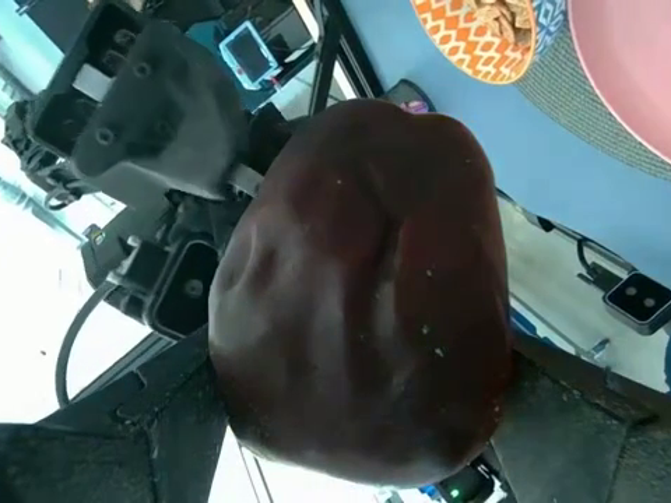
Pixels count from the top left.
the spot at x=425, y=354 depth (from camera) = 2.9 inches
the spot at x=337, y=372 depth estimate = 2.9 inches
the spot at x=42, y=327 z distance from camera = 140.6 inches
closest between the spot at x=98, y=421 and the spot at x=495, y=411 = The spot at x=98, y=421
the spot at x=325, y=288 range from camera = 2.9 inches
